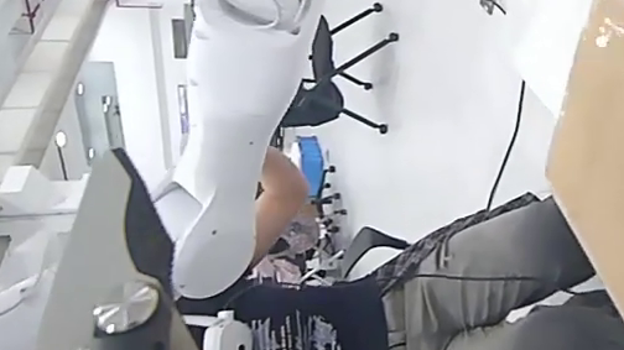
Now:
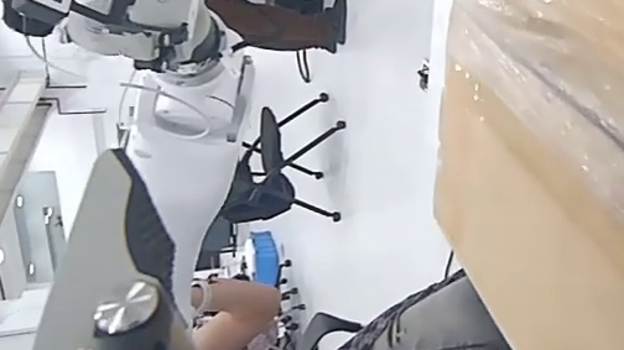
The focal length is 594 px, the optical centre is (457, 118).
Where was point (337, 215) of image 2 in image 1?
[384, 127]
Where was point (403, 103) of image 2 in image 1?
[460, 19]
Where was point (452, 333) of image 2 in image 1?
[502, 263]
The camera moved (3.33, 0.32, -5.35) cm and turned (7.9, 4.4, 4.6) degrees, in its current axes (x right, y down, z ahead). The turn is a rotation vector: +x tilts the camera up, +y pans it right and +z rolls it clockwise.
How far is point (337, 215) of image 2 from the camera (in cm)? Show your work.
Same point in image 1: (384, 127)
Lens distortion: small
With the camera's turn undone = (384, 127) rotated by (-7.9, -4.4, -4.6) degrees = (340, 218)
Disparity in x = 340 - 337 = 3 px, too small to triangulate
Depth by eye: about 337.3 cm
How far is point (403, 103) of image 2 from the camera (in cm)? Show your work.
Same point in image 1: (460, 19)
Lens distortion: small
With the camera's turn undone = (460, 19) rotated by (-7.9, -4.4, -4.6) degrees = (410, 103)
Disparity in x = 410 - 403 = 7 px, too small to triangulate
Depth by eye: about 255.7 cm
